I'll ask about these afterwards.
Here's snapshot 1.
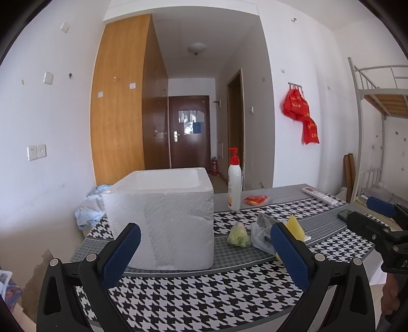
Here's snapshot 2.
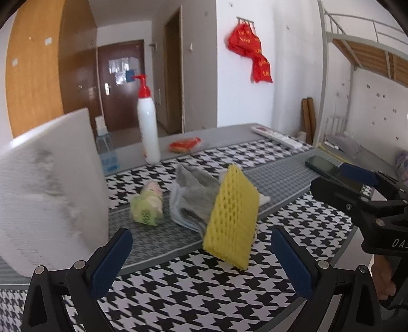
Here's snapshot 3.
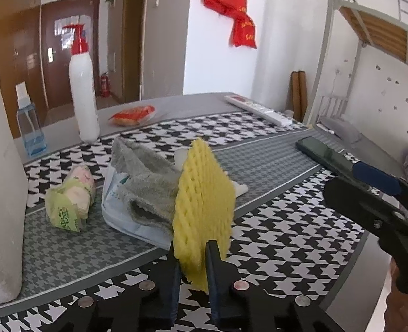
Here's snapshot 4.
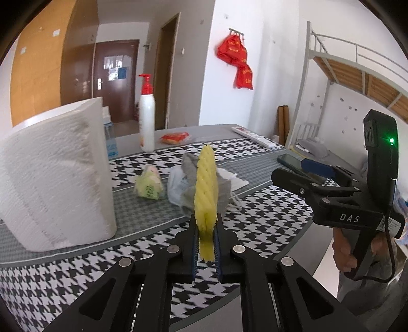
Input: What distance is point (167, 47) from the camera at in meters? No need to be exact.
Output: 1.9
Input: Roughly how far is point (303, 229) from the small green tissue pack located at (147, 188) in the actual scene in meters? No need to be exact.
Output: 0.3
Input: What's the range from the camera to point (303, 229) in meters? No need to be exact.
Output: 0.2
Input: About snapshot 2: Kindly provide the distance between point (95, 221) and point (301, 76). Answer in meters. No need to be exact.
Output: 2.4
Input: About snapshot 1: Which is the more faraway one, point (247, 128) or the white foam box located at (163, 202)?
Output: point (247, 128)
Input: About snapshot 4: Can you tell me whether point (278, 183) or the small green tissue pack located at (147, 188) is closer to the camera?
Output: point (278, 183)
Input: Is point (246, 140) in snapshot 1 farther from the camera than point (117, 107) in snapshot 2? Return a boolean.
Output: false
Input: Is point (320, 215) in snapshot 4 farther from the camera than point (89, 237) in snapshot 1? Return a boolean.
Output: false
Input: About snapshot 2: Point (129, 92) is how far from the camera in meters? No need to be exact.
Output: 3.1
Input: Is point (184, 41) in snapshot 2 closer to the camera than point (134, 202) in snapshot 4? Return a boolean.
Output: false
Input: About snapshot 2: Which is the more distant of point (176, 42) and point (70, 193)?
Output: point (176, 42)
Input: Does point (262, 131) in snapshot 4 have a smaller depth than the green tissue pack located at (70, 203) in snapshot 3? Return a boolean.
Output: false
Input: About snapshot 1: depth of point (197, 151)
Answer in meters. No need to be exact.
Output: 3.9
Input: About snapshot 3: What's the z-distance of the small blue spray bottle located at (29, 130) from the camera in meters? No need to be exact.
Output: 0.2
